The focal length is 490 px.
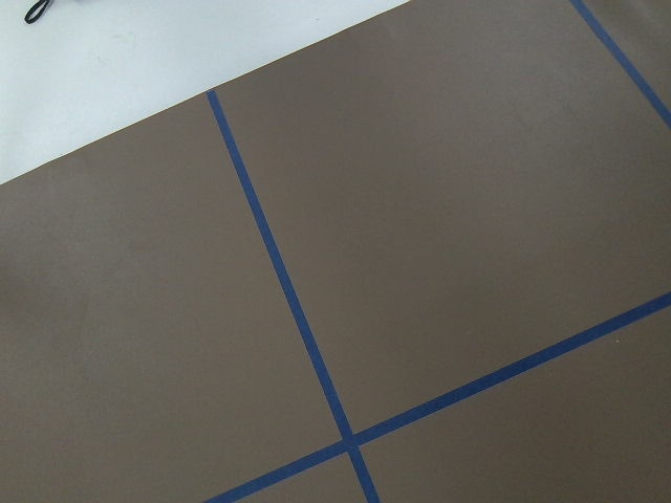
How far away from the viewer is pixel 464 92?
504 mm

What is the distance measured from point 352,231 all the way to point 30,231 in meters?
0.345

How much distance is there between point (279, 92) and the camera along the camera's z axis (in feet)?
1.748

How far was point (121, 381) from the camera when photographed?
1.499 ft

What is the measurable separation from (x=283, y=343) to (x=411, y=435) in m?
0.138

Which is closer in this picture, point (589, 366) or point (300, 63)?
point (589, 366)

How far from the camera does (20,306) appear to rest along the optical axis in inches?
19.45

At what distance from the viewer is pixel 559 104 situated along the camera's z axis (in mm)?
487

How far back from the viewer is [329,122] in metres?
0.514

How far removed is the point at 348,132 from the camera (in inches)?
19.96

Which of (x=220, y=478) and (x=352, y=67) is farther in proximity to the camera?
(x=352, y=67)

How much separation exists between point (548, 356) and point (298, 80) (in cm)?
37.6

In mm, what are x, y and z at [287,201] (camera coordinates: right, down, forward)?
(-49, -53, 492)

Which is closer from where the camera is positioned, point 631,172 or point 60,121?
point 631,172

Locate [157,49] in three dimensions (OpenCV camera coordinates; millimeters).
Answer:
(-248, -286, 679)

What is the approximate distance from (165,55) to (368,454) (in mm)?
581

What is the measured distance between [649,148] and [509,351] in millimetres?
240

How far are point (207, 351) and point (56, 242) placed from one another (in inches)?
8.24

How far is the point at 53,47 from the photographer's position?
0.695 metres

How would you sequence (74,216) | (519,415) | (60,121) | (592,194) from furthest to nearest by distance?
(60,121), (74,216), (592,194), (519,415)

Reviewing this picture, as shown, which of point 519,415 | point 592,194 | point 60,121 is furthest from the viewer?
point 60,121

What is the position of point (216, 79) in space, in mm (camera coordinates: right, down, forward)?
(-161, -236, 656)

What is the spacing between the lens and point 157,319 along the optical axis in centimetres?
47.1
